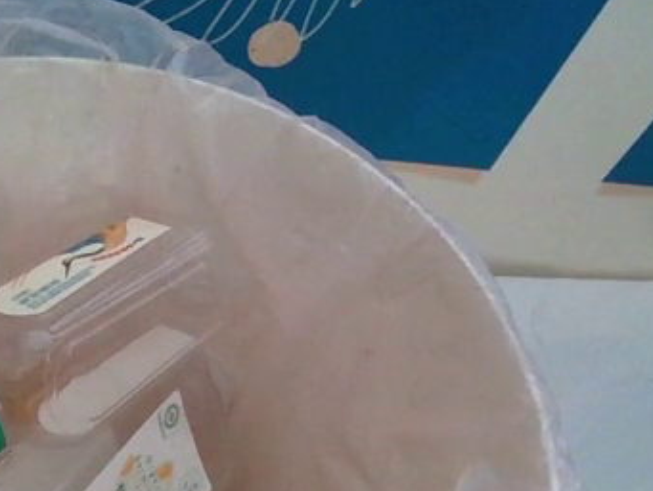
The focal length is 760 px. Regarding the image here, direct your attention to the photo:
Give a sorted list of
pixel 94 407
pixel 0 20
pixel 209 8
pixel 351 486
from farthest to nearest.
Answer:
pixel 209 8 → pixel 351 486 → pixel 94 407 → pixel 0 20

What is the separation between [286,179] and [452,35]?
277 millimetres

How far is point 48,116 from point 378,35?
0.957 ft

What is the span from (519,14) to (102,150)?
350 mm

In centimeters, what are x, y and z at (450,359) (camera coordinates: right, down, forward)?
(4.6, 4.3, 28.4)

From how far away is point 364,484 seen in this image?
1.091ft

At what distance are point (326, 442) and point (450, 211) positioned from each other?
1.226 ft

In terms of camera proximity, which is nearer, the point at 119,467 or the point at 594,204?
the point at 119,467

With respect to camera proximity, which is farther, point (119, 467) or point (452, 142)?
point (452, 142)

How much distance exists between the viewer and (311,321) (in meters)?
0.338

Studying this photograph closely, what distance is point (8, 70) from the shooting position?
266mm

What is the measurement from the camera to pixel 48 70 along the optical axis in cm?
27.5

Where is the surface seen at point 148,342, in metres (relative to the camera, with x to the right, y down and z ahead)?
(-0.076, 0.041, 0.314)

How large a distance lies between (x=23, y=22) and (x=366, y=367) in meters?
0.193

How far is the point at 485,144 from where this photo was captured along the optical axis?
2.080ft

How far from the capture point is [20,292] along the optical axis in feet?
0.898

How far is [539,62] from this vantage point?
0.584m

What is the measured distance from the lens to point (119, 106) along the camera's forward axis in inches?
11.52

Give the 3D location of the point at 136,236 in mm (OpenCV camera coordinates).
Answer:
(-78, -3, 302)

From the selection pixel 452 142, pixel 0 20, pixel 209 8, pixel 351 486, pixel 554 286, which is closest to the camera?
pixel 0 20

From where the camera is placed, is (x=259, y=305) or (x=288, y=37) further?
(x=288, y=37)

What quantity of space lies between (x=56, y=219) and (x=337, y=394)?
147 millimetres

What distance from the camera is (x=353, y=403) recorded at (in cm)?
33.6
